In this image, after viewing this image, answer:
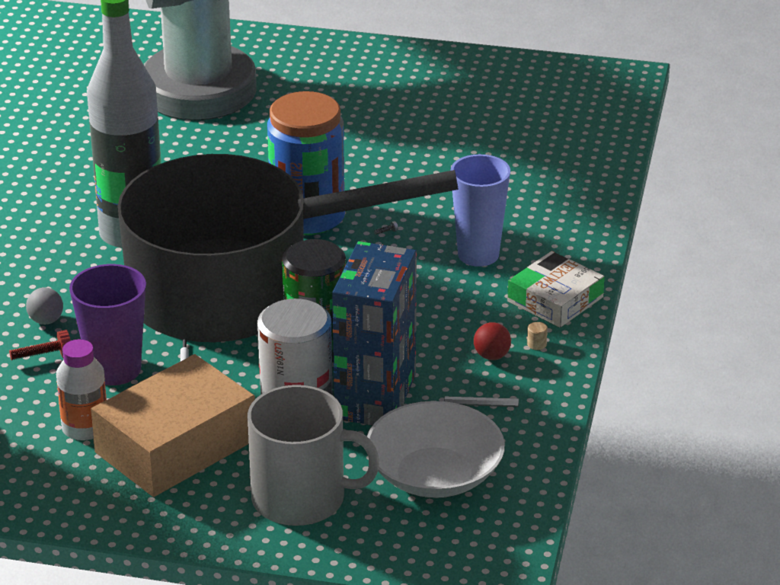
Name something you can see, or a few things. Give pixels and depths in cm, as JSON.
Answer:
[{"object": "box", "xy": [555, 289], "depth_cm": 256.1}, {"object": "bowl", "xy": [436, 448], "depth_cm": 237.8}]

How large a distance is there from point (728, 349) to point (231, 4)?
1465 mm

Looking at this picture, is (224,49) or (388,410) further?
(224,49)

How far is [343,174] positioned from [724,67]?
206.4cm

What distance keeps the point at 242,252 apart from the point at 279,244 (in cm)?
4.8

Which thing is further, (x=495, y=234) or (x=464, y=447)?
(x=495, y=234)

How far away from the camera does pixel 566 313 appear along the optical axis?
8.364 ft

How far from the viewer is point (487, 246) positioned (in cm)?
263.1

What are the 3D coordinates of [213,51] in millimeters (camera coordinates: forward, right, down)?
(2887, -215, -295)

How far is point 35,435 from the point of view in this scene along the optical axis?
2403mm

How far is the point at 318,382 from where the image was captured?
239.2 cm

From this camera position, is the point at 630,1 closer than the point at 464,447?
No

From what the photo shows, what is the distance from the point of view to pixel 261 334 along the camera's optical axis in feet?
7.777

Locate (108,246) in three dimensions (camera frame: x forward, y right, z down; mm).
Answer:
(2681, -319, -52)

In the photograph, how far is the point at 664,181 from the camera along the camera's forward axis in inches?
168.09

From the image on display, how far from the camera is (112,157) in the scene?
2609 mm

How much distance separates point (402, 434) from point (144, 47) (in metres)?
0.882

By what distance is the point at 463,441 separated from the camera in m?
2.375
